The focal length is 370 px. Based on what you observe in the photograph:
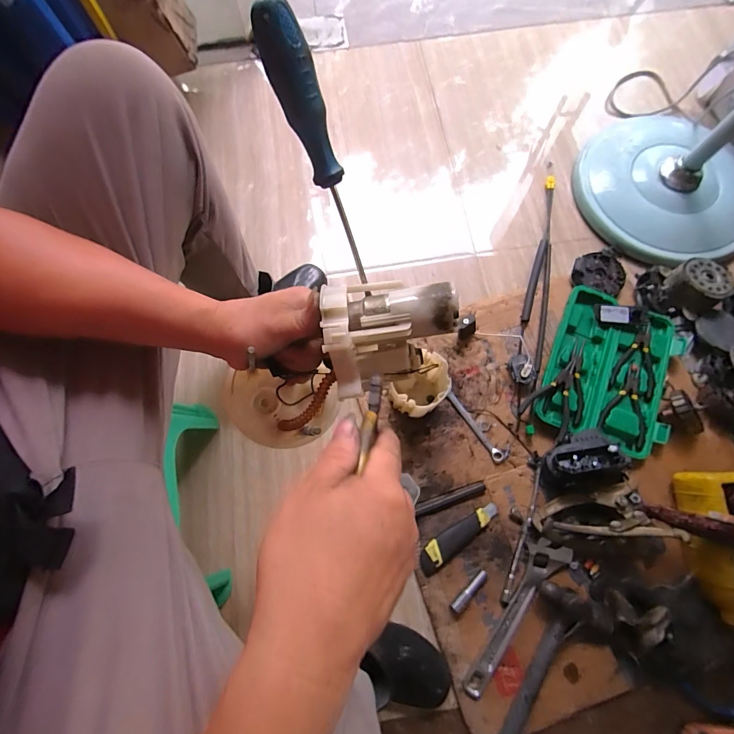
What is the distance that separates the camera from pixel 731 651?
58.1 centimetres

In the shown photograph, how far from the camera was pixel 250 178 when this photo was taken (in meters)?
0.989

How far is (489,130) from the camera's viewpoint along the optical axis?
2.875ft

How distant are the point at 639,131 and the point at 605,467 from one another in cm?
84.4

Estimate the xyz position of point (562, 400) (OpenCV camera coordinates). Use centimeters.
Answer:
(36.7, 6.4, 69.9)

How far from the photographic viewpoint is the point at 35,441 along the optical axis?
1.003ft

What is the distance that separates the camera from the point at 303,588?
167 millimetres

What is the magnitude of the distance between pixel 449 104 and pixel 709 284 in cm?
70.1

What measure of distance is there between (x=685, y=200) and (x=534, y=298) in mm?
417

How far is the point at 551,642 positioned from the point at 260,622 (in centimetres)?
62.9

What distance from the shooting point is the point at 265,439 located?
14.87 inches

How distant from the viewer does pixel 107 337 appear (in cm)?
32.7

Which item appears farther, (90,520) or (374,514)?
(90,520)

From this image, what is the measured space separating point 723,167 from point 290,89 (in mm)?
1063

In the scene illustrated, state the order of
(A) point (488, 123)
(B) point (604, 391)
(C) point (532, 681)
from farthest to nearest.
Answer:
(A) point (488, 123) > (B) point (604, 391) > (C) point (532, 681)

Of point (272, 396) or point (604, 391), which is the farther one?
point (604, 391)

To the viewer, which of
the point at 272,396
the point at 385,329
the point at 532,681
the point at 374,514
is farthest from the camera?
the point at 532,681

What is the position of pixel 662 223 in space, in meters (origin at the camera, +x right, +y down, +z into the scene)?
(0.655, -0.318, 0.827)

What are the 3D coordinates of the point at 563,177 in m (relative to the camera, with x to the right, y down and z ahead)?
(0.465, -0.447, 0.882)

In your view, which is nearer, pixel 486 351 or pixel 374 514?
pixel 374 514

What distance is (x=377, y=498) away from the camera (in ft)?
0.637

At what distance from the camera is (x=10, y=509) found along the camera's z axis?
0.860 feet

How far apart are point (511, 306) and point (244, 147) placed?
2.580 ft
